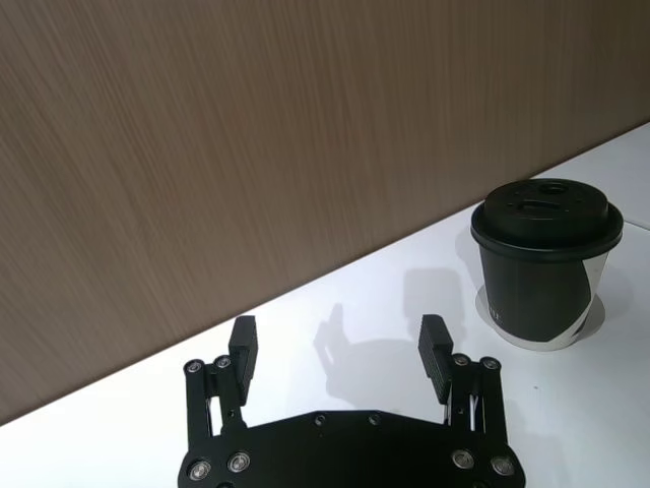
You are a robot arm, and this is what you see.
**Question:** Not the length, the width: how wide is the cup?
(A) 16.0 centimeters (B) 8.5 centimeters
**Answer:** (B) 8.5 centimeters

